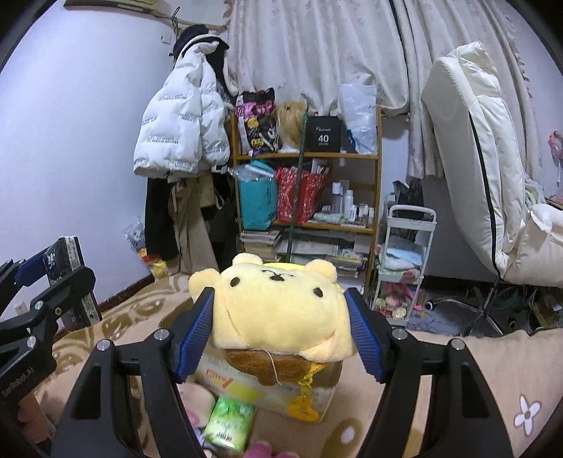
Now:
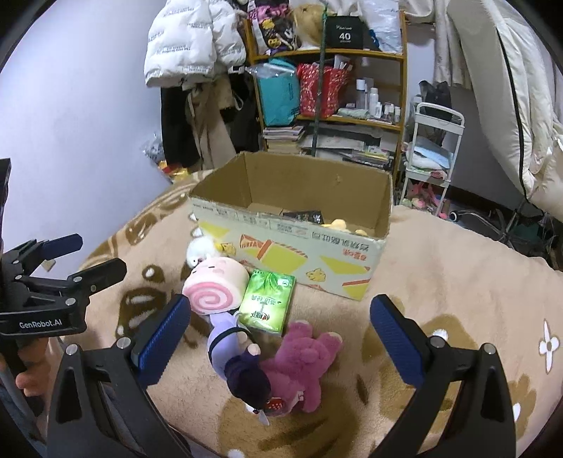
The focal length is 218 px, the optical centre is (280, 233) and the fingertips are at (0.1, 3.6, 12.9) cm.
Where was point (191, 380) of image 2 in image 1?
out of view
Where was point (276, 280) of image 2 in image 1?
[238, 408]
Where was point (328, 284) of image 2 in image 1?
[286, 412]
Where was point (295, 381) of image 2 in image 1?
out of view
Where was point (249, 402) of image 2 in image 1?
out of view
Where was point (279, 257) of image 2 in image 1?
[241, 390]
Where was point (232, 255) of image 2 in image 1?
[200, 381]
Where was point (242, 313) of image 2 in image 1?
[208, 433]
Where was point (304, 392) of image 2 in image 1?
out of view
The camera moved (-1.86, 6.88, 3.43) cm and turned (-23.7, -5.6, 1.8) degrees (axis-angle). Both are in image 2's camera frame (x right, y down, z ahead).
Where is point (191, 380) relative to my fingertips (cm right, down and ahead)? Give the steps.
Match in image 1: out of view, so can't triangulate
Depth by eye ≈ 20.0 cm
Right of the camera ≈ -10.6 cm
Down from the camera ≈ 17.5 cm
From the fingertips = (right, down, depth) − fingertips = (-10.6, 17.5, 20.0) − (0.1, 3.6, 12.9) = (-10.7, 13.9, 7.1) cm
Would the fingertips close on that exact spot? no
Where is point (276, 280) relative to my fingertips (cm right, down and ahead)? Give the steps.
Match in image 1: (238, 408)
Lens distortion: too large to triangulate
Depth by eye ≈ 25.6 cm
Right of the camera = (x − centre x) × depth ÷ focal length = (276 − 280) × 25.6 ÷ 218 = -0.5 cm
Down from the camera = (y − centre y) × depth ÷ focal length = (280 − 233) × 25.6 ÷ 218 = 5.5 cm
From the fingertips = (right, down, depth) − fingertips = (-0.5, 5.5, 25.6) − (0.1, 3.6, 12.9) = (-0.6, 1.9, 12.7) cm
Would the fingertips close on that exact spot? no
